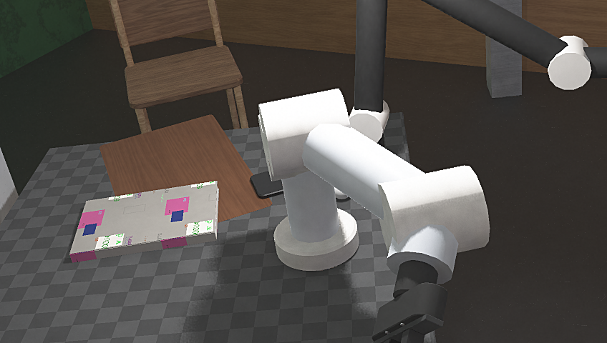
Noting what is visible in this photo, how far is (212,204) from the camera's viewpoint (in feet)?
4.339

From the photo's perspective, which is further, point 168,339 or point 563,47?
point 563,47

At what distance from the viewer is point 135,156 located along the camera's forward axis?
1543 millimetres

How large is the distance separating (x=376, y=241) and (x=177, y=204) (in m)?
0.354

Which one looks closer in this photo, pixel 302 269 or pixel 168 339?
pixel 168 339

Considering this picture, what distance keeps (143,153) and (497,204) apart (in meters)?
1.689

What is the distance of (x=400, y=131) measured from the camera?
4.868 ft

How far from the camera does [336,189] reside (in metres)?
1.293

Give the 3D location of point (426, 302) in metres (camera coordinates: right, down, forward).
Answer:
(0.122, 0.130, 0.792)

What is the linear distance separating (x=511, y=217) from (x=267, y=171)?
1624 millimetres

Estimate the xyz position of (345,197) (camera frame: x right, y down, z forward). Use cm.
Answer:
(6.8, 4.3, 130.0)

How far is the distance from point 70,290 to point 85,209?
204mm

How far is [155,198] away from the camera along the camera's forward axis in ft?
4.475

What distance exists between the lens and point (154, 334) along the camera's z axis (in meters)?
1.086

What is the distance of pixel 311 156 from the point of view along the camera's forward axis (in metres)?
0.974

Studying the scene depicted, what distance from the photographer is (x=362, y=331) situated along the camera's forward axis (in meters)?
1.034
